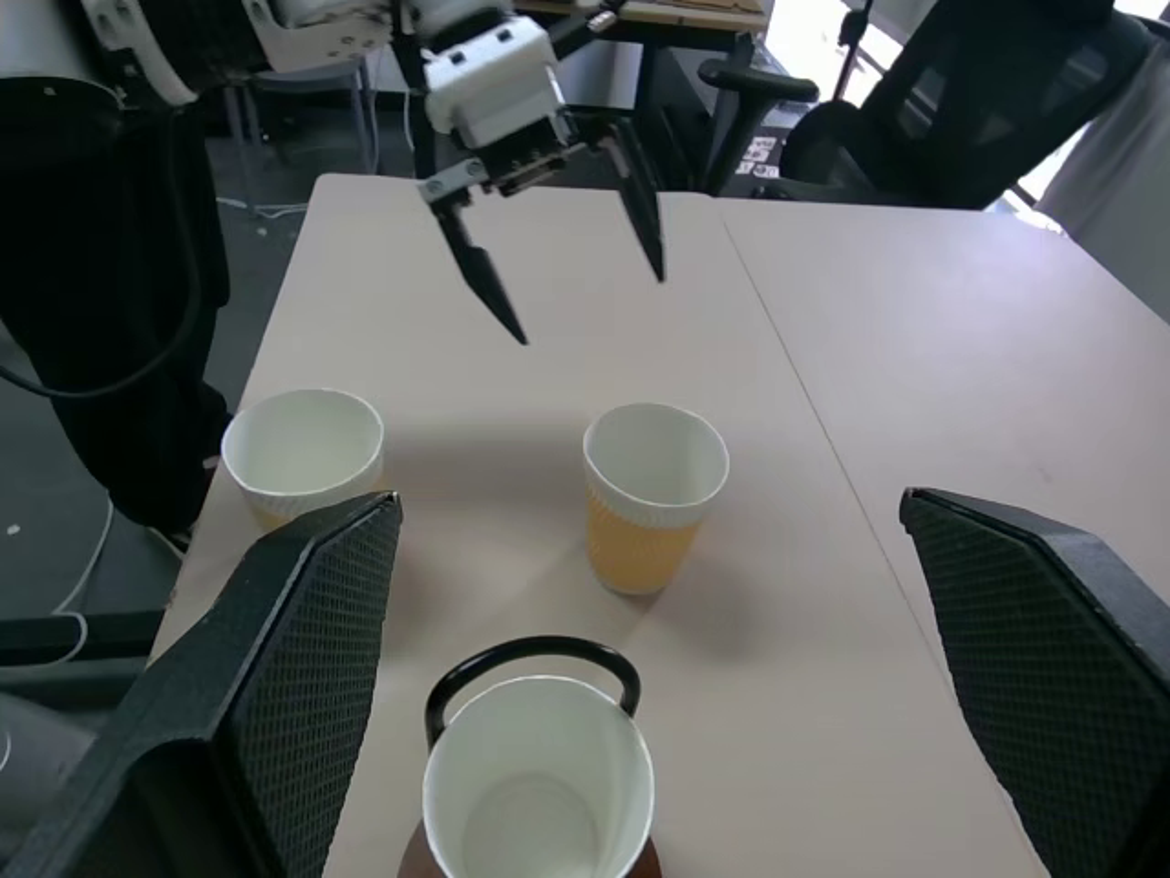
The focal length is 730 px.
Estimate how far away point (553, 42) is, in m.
0.268
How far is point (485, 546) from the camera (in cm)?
40.6
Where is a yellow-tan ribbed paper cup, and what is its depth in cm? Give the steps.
Position in the image: (655, 458)
Edge pixels: (653, 404), (663, 587)
Span in pixels = sqrt((663 - 653)^2 + (587 - 404)^2) = 183 px
Real span ≈ 9.7 cm
Depth = focal length * real span / span in pixels = 730 * 9.7 / 183 = 38.7 cm
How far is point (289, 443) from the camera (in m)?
0.366
